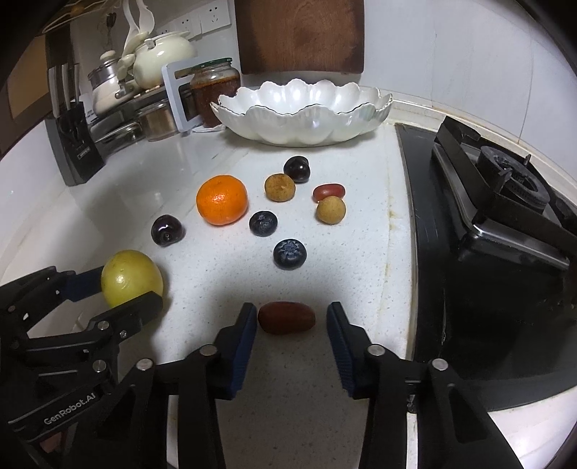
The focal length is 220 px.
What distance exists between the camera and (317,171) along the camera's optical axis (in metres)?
0.236

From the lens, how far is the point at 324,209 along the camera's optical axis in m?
0.171

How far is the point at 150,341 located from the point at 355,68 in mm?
500

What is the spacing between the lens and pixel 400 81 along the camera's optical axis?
0.321 meters

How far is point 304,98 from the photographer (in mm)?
386

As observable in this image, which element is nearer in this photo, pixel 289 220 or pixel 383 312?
pixel 383 312

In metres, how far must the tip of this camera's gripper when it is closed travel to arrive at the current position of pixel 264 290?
0.026

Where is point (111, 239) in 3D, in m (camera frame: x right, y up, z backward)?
(-0.209, 0.010, -0.196)

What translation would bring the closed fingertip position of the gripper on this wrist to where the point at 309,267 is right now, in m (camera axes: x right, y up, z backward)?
(0.011, 0.023, -0.024)

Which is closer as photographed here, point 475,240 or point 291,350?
point 291,350

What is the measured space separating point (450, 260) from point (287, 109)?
1.298 ft

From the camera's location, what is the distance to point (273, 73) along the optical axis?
1.283 feet

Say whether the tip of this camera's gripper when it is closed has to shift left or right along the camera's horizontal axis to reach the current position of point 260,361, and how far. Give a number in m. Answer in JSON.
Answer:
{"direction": "left", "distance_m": 0.019}

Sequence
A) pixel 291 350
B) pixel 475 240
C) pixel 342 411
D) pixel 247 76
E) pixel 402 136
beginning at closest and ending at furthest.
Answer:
pixel 342 411
pixel 291 350
pixel 475 240
pixel 402 136
pixel 247 76

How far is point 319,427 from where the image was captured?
86mm

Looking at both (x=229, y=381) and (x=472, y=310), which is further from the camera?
(x=472, y=310)

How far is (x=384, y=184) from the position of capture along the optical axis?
0.214 meters

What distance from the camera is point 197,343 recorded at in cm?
12.1

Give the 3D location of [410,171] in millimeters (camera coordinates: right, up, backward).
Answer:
(141, 91, -226)

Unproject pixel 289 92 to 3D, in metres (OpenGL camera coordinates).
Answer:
(-0.004, 0.323, -0.381)

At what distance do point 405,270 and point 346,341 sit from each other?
0.088m

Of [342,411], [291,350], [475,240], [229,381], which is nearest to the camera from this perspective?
[229,381]

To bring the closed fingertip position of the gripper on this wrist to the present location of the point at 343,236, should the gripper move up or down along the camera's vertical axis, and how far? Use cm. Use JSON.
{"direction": "up", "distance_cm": 4.6}

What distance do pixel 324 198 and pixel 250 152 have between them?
155 millimetres

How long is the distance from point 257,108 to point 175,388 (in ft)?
0.803

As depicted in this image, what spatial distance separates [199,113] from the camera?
0.363 m

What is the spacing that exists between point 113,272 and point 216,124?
377 millimetres
